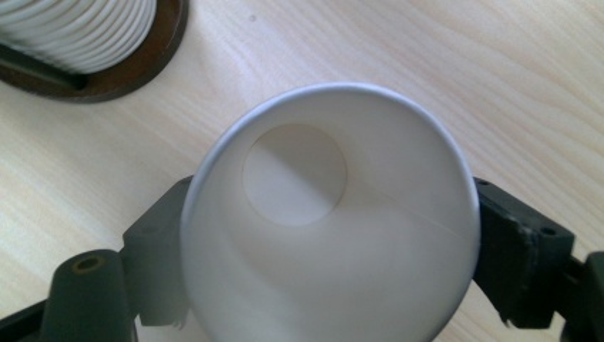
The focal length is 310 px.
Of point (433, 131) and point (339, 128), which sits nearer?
point (433, 131)

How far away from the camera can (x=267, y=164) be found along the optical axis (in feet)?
0.436

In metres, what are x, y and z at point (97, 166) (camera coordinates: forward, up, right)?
(0.156, 0.002, -0.104)

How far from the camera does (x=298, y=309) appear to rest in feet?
0.272

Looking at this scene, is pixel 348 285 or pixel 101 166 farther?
pixel 101 166

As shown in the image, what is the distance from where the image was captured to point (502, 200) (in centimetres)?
7.5

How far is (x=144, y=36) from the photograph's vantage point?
0.147m

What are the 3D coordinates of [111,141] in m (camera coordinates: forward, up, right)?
(0.157, 0.015, -0.097)

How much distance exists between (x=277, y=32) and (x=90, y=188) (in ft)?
0.412

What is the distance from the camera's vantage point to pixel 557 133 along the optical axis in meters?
0.183

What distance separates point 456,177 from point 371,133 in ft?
0.095

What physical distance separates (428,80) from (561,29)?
89 mm

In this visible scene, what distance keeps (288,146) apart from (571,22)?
0.189 m

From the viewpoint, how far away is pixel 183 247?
62 mm

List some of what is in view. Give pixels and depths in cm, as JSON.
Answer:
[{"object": "single paper cup", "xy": [331, 230], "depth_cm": 11.6}]

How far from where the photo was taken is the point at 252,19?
0.535 ft

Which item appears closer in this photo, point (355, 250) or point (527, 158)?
point (355, 250)

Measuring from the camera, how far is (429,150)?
79 millimetres
